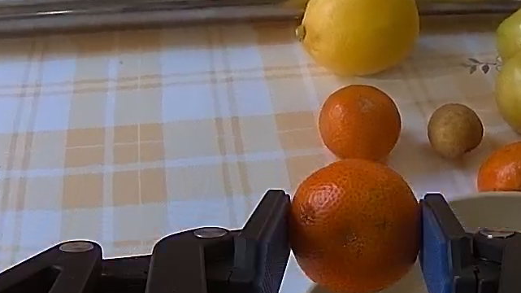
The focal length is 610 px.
Is the orange seen at (354, 214) to the left or right of the brown fruit seen at (453, 129) in the image?

left

Which is it for the brown fruit seen at (453, 129) to reach the orange seen at (354, 214): farther from the camera, or closer to it?

closer

With fingers that open to 1 centimetre, is the brown fruit seen at (453, 129) too wide for the gripper to close around it? Reply YES or NO.

YES

